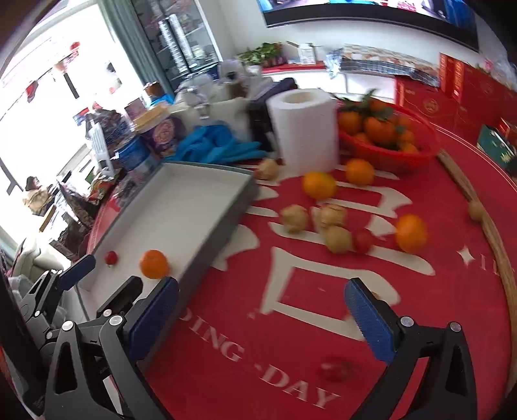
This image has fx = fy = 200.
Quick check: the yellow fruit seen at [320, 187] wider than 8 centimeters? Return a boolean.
false
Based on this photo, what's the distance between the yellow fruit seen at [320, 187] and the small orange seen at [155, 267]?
20.2 centimeters
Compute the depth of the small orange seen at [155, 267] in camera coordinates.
19.6 centimeters
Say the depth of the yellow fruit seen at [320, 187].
20.6 centimeters
